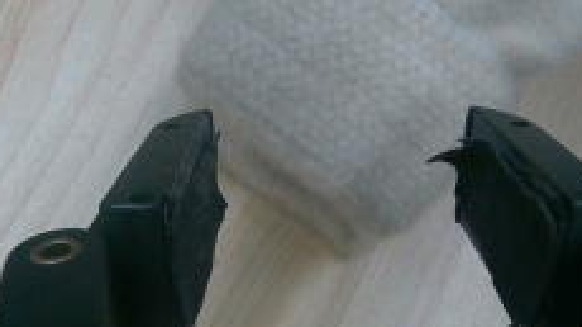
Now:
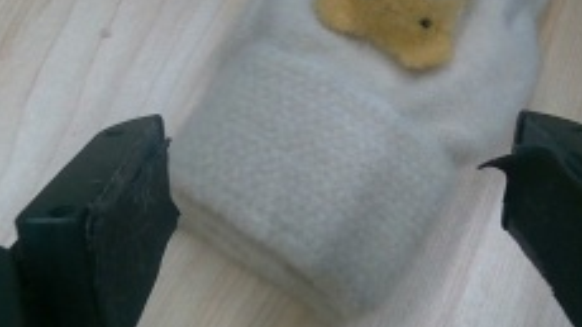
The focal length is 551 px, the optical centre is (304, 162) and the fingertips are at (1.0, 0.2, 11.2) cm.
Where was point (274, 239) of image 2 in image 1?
[290, 162]
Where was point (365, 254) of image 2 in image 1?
[391, 183]
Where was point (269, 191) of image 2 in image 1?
[288, 111]
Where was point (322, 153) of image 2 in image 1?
[351, 71]
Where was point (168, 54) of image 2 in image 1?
[196, 6]
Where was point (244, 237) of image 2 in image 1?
[257, 156]
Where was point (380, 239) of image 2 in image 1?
[410, 168]
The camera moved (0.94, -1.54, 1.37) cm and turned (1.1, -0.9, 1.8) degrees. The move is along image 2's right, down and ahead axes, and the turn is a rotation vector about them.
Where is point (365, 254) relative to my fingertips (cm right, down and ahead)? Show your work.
Match in image 1: (391, 183)
Lens distortion: small
Corrected for the turn = (391, 183) rotated by (-1.1, 0.9, -1.8) degrees = (401, 191)
Parallax in y = 191 - 254 = -63 px
Pixels from centre = 191 - 162 = 29 px
Depth = (focal length · move down - pixels from centre · move ahead) / parallax = (551 · (-1.54) - 29 · 1.37) / (-63) = (-848.54 - 39.73) / (-63) = -888.27 / (-63) = 14.1 cm
Right of the camera = (x - centre x) · depth / focal length = (365 - 304) · 14.1 / 551 = 1.6 cm
Down from the camera = (y - centre y) · depth / focal length = (254 - 162) · 14.1 / 551 = 2.4 cm
Offset = (right, down, depth) - fingertips = (1.6, 2.4, 14.1) - (1.0, 0.2, 11.2) = (0.6, 2.2, 2.9) cm
Would the fingertips close on that exact spot? no
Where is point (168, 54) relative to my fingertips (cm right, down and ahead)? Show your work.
Match in image 1: (196, 6)
Lens distortion: small
Corrected for the turn = (196, 6) rotated by (-1.1, 0.9, -1.8) degrees = (201, 21)
Parallax in x = 201 - 168 = 33 px
Pixels from centre = 201 - 304 = -103 px
Depth = (focal length · move right - pixels from centre · move ahead) / parallax = (551 · 0.94 - (-103) · 1.37) / 33 = (517.94 - (-141.11)) / 33 = 659.05 / 33 = 20.0 cm
Right of the camera = (x - centre x) · depth / focal length = (168 - 304) · 20.0 / 551 = -4.9 cm
Down from the camera = (y - centre y) · depth / focal length = (54 - 162) · 20.0 / 551 = -3.9 cm
Offset = (right, down, depth) - fingertips = (-4.9, -3.9, 20.0) - (1.0, 0.2, 11.2) = (-5.9, -4.1, 8.8) cm
Would the fingertips close on that exact spot? no
